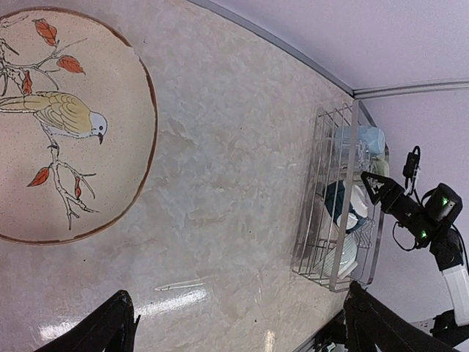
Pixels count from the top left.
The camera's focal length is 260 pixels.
Right or left: which way to slide the gripper toward the cream plate seen at (x=78, y=100)?
Should be left.
Give the along-axis distance from the fingertip plane to the cream plate seen at (x=78, y=100). Use cm.
13.7 cm more.
In this camera frame, is the cream plate seen at (x=78, y=100) above or below where the gripper is pointing, i.e. should it move up or down?
Up in the wrist-cam view.
